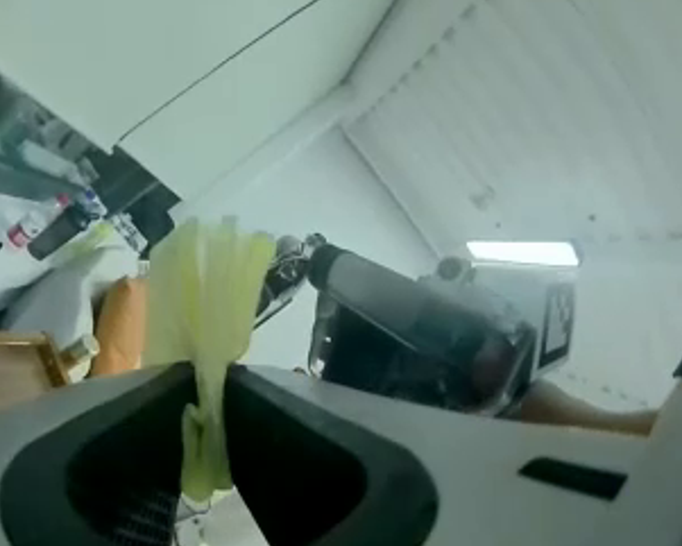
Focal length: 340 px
### Distance from the spot at (474, 116) to the spot at (293, 19) in m? Reply in plain English.
I get 1.98 m.

### Which of the spot at (363, 248) or the spot at (82, 180) is the shorter distance from the camera? Reply in plain English.
The spot at (82, 180) is closest.

### Range to the spot at (39, 377) in m? Reply in plain English.
Close to 0.23 m.

### From the camera, how far is the spot at (71, 44) in m? Reply in plain English.
Somewhere near 0.39 m.

